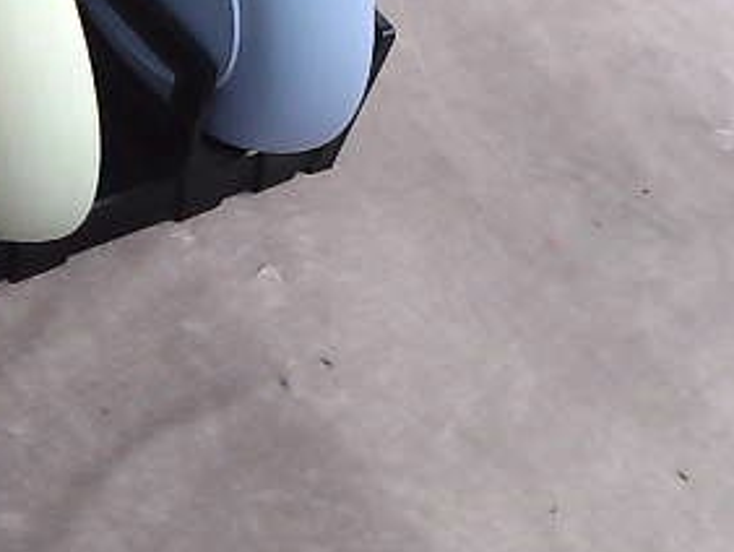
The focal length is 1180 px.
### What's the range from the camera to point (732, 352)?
About 58.0 cm from the camera.

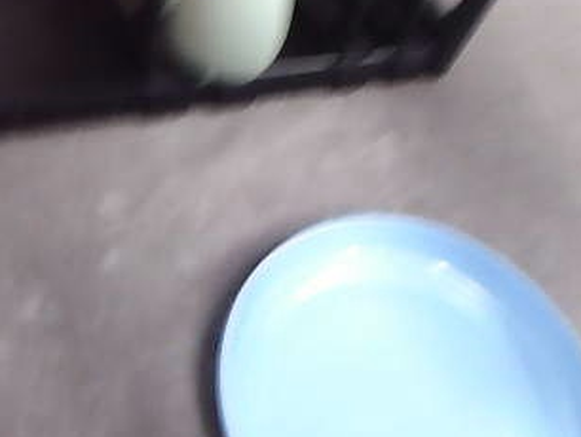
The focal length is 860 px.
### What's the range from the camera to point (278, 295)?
About 40.1 cm from the camera.

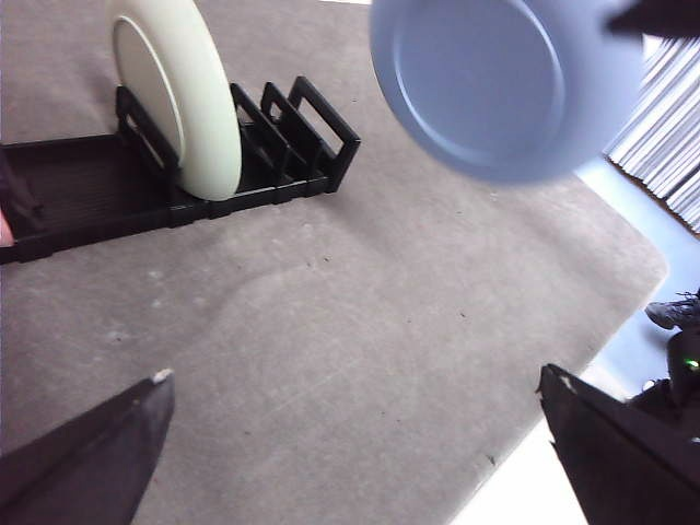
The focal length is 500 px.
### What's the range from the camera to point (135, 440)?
About 10.4 cm from the camera.

